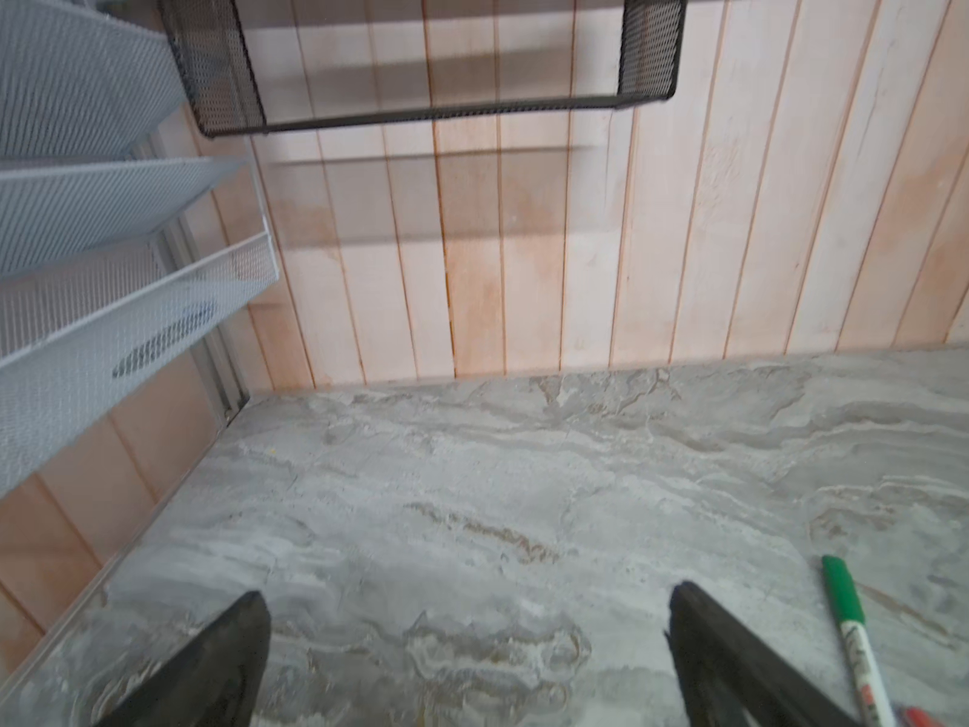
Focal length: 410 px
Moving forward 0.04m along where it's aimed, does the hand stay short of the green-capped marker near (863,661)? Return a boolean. True
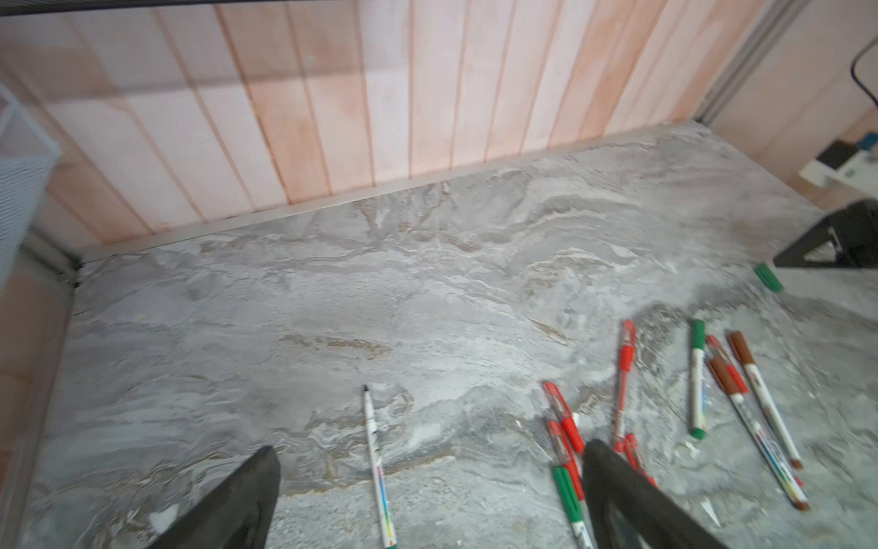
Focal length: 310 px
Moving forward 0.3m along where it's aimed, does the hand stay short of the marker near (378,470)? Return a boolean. False
